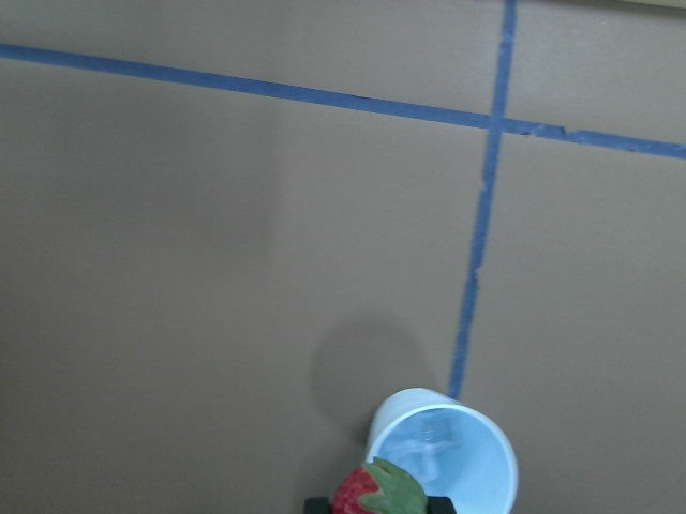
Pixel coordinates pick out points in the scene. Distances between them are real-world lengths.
Between the spot at column 546, row 160 and the spot at column 188, row 449, what's the distance? Round it. roughly 31 centimetres
Between the spot at column 621, row 54 and the spot at column 276, row 492, what's the distance? Round it. roughly 39 centimetres
Between the spot at column 72, row 368 and the spot at column 333, row 145, what's the distance? Round it. roughly 23 centimetres
What's the depth of the spot at column 276, row 492 in this frame? Round it. roughly 33 centimetres
What's the distance from my viewpoint to the spot at column 72, row 368? Round it. roughly 33 centimetres
Tell me how far into the scene the spot at column 333, row 145 sits, measured from the camera. Round it. roughly 34 centimetres
